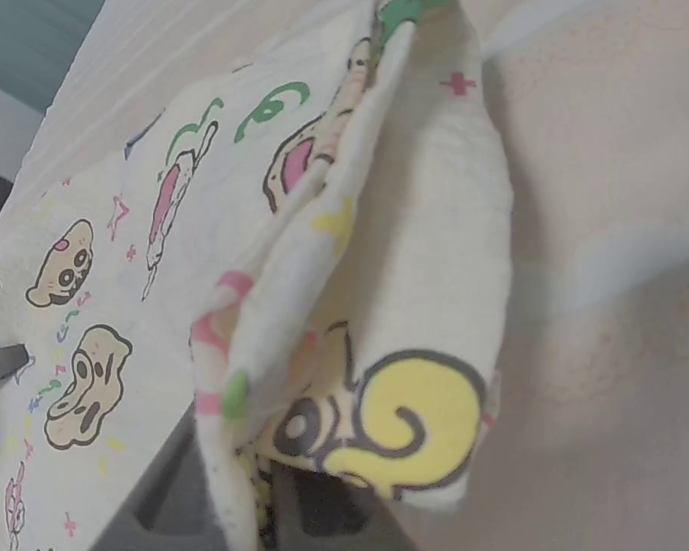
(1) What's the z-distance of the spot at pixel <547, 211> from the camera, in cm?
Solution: 9.3 cm
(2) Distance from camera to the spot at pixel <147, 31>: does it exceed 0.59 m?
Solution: no
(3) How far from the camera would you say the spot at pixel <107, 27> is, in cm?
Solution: 52.2 cm
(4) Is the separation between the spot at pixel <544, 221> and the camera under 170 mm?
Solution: yes
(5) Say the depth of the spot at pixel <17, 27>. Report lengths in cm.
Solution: 118.0 cm
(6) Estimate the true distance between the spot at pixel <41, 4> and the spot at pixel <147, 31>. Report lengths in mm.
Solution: 1650 mm
